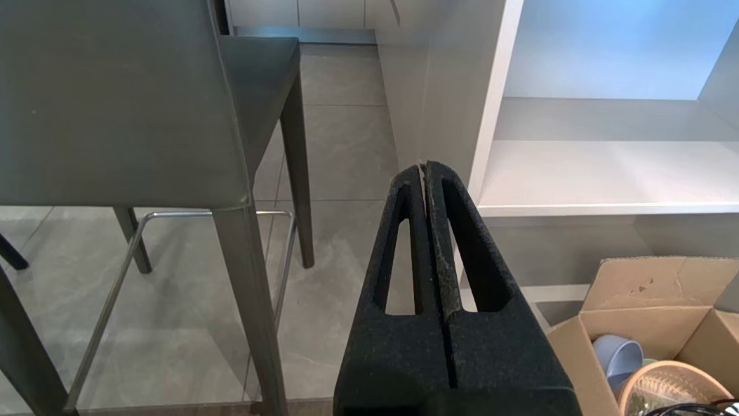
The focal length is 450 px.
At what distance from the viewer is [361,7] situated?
2.173 meters

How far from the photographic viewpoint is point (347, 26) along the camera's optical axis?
2.243 metres

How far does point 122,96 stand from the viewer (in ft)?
1.346

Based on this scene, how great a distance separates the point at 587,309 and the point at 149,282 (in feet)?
3.163

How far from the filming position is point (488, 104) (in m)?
0.505

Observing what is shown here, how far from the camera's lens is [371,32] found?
7.434ft

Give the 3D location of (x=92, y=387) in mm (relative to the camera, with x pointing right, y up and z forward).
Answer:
(-537, -349, 908)

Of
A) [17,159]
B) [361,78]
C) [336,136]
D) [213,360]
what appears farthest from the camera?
[361,78]

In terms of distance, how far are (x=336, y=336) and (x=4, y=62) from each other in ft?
2.526

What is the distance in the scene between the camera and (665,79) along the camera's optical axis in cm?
86.8

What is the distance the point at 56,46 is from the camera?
0.382 m

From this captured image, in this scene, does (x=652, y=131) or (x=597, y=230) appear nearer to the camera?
(x=652, y=131)

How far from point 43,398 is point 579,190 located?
2.842 feet

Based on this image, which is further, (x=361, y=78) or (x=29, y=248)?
(x=361, y=78)

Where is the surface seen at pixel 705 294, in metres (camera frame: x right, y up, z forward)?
(0.595, -0.154, 0.768)

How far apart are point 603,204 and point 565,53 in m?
0.363

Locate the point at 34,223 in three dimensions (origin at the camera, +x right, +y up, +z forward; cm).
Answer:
(-90.7, -4.0, 125.7)

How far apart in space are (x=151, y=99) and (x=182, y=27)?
7.8 centimetres

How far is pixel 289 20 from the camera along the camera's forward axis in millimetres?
2223

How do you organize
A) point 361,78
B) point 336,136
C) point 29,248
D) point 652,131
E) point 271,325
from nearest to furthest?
point 271,325 < point 652,131 < point 29,248 < point 336,136 < point 361,78

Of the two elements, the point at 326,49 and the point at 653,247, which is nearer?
the point at 653,247

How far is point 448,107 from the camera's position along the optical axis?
0.692 meters

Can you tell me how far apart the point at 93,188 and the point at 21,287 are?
838 millimetres
